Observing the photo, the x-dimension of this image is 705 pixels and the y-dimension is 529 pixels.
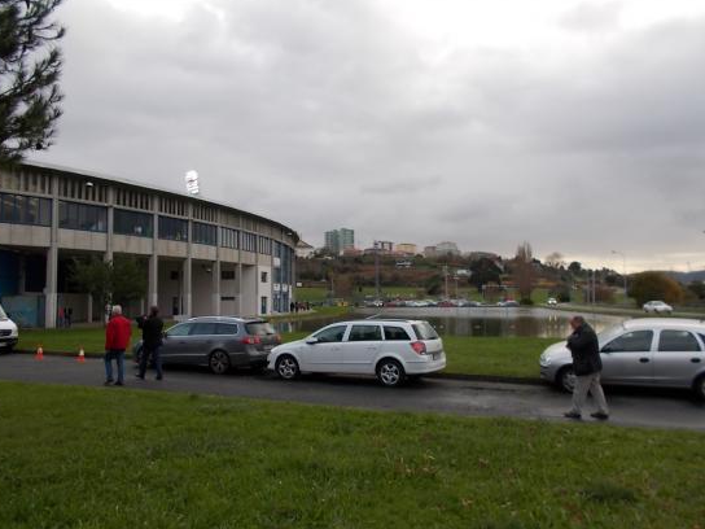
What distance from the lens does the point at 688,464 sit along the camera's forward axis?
624cm

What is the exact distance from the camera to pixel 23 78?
5.83 meters

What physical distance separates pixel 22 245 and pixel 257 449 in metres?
40.2

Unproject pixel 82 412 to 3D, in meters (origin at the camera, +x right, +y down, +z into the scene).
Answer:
(-3.91, 2.15, 8.60)

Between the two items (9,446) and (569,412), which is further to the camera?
(569,412)

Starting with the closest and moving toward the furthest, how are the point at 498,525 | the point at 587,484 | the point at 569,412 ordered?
the point at 498,525
the point at 587,484
the point at 569,412

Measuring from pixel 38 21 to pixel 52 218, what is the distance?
40076 millimetres

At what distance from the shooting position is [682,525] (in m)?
4.54

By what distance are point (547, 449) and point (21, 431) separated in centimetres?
634

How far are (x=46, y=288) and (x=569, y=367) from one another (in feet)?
130

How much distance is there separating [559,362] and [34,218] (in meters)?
38.7

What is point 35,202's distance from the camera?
134 feet

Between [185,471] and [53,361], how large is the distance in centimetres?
1523

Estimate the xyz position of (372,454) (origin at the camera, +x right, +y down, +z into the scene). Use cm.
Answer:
(22, 204, 641)

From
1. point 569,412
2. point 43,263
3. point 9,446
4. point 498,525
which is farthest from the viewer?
point 43,263

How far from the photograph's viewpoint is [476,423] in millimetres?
8240

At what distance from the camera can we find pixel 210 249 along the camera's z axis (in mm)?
57499

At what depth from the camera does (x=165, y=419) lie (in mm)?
8211

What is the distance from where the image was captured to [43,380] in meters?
13.7

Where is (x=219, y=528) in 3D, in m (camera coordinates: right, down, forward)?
(-0.95, 1.89, 4.28)

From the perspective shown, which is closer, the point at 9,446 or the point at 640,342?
the point at 9,446

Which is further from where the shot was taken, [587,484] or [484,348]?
[484,348]

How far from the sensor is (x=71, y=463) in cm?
585
